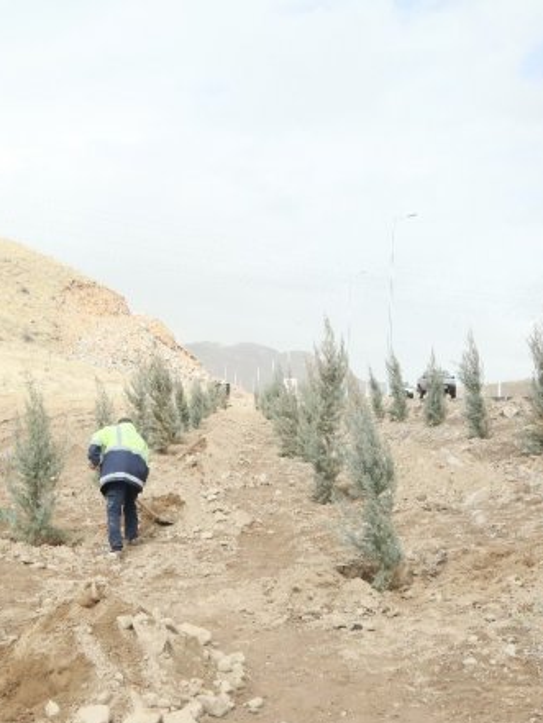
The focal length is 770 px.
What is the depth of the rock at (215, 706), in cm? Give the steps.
Endpoints: (197, 701), (234, 702)
Actual size ≈ 25.0 cm
Apparent size = √((234 - 197)² + (702 - 701)²) = 37 px
Depth = focal length · actual size / apparent size = 770 · 25.0 / 37 = 520.3 cm
